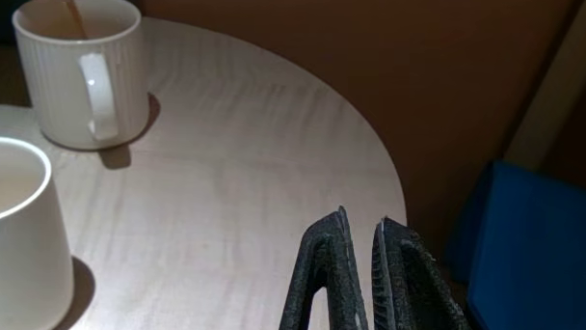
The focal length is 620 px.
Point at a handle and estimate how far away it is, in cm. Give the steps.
Position in the image: (105, 129)
Opposite edges: (91, 52), (106, 140)
Span in the image = √((106 − 91)² + (140 − 52)²) = 89 px
Actual span ≈ 6.5 cm
Depth = focal length × actual span ÷ span in the image = 620 × 6.5 ÷ 89 = 45.3 cm
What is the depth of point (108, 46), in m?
0.458
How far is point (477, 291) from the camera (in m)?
0.731
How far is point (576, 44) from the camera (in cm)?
73.4
